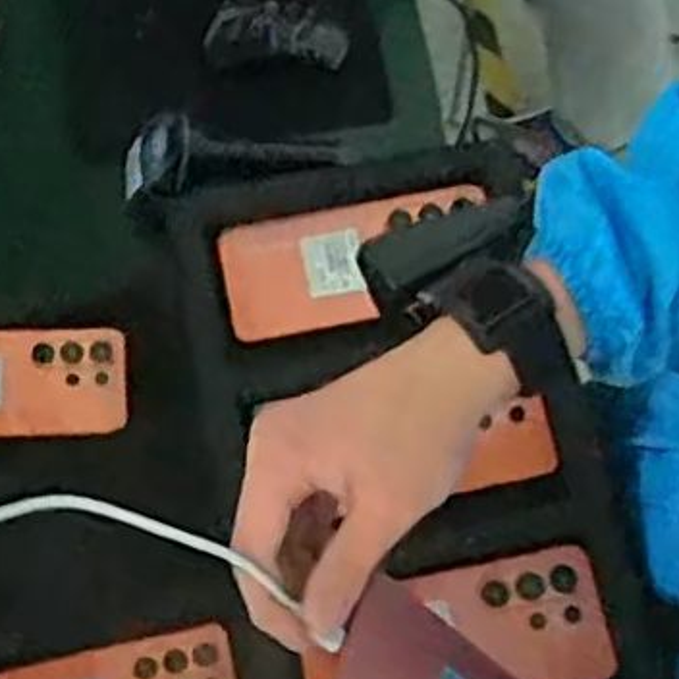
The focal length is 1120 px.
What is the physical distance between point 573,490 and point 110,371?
0.349 m

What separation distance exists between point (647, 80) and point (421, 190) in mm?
1063

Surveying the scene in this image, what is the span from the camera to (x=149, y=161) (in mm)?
845

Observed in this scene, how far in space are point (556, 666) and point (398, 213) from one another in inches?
11.65

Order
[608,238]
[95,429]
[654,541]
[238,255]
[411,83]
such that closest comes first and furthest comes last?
[608,238] → [654,541] → [238,255] → [95,429] → [411,83]

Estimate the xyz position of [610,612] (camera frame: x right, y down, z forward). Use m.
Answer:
(0.156, 0.157, 0.637)

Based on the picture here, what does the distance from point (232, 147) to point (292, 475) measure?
441 millimetres

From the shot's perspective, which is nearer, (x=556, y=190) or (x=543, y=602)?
(x=556, y=190)

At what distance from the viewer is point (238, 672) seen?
0.742m

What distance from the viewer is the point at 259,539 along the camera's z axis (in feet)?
1.447

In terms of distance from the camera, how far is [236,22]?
3.000 feet

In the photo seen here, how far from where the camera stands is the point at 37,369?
80.8cm

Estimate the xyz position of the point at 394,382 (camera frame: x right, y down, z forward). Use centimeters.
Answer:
(2.2, 1.7, 44.6)

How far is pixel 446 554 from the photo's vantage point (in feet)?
2.093

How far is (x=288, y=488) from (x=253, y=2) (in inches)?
24.14

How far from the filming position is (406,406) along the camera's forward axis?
44.6 cm

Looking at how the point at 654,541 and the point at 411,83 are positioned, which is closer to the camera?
the point at 654,541

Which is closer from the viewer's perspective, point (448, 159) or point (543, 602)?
point (543, 602)

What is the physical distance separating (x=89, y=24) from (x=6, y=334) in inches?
11.56

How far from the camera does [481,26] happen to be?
5.926 ft

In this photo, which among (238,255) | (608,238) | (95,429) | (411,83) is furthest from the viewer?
(411,83)

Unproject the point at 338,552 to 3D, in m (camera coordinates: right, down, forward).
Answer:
(0.000, 0.084, 0.439)

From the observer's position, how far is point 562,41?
165.0cm
